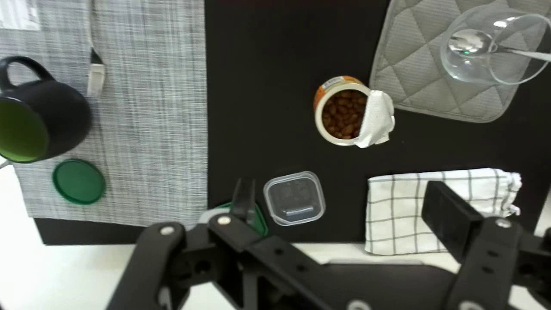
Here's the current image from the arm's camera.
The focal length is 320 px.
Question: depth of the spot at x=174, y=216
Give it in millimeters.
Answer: ~565 millimeters

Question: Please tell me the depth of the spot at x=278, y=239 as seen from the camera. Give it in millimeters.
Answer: ~97 millimeters

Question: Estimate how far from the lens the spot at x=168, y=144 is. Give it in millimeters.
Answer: ~512 millimeters

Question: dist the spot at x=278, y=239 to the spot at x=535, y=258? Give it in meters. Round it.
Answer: ~0.09 meters

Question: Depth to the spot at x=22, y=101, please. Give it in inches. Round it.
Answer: ~15 inches

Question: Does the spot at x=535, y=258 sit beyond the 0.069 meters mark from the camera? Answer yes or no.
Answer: yes

